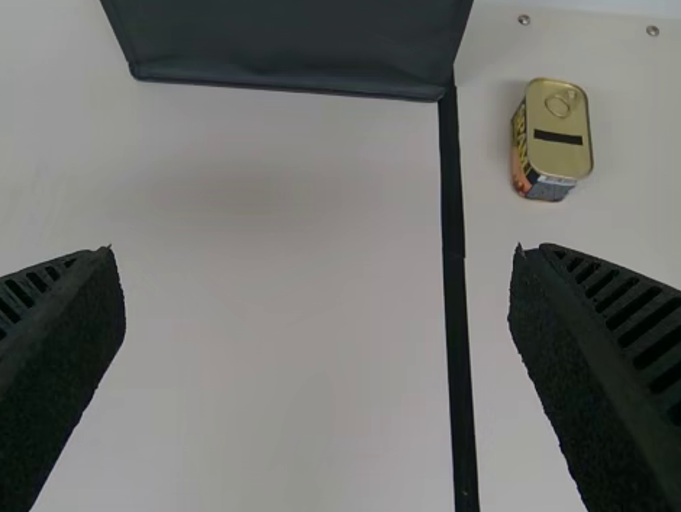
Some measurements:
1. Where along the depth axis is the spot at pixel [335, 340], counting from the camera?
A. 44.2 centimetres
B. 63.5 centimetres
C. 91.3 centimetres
A.
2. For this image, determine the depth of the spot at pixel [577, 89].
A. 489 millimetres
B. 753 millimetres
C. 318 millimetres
A.
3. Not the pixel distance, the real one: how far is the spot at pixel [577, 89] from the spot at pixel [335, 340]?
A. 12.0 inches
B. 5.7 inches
A.
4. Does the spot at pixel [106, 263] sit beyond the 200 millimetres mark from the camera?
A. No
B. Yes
A.
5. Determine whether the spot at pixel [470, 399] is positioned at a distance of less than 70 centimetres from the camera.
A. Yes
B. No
A.
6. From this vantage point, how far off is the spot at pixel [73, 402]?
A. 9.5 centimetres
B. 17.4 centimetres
A.
